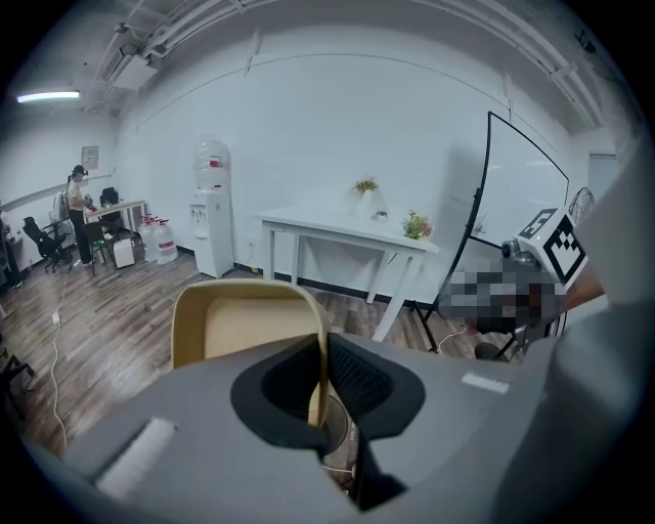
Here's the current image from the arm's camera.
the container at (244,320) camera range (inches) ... 5.7
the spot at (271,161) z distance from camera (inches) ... 45.4
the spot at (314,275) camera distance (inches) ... 58.2
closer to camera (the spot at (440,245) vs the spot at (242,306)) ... spot at (242,306)
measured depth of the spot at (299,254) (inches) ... 55.7
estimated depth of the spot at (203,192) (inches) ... 42.4
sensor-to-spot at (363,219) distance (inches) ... 41.7
